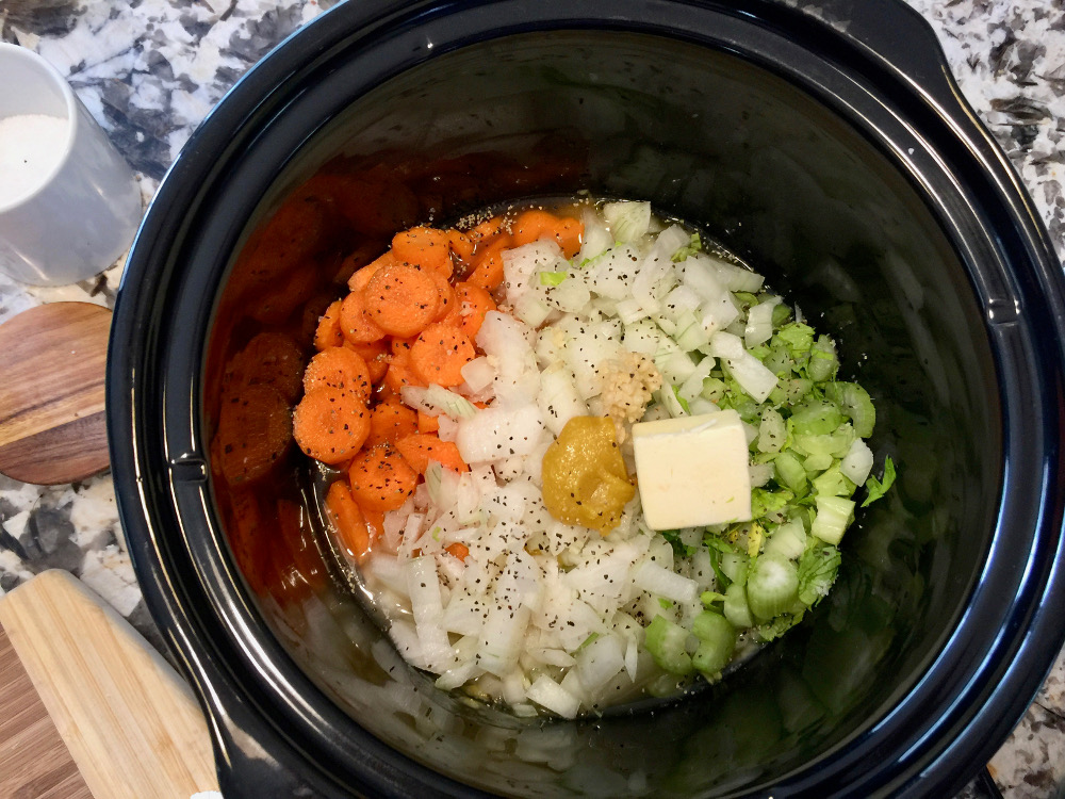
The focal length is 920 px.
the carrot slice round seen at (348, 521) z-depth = 32.7 centimeters
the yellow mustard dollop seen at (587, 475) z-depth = 29.6 centimeters
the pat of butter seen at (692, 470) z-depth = 28.8 centimeters
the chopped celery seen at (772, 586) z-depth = 29.6 centimeters
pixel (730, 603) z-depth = 30.3 centimeters
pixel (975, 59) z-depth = 33.0 centimeters
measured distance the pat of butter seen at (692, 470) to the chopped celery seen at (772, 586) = 4.7 centimeters
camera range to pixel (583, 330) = 31.9 centimeters
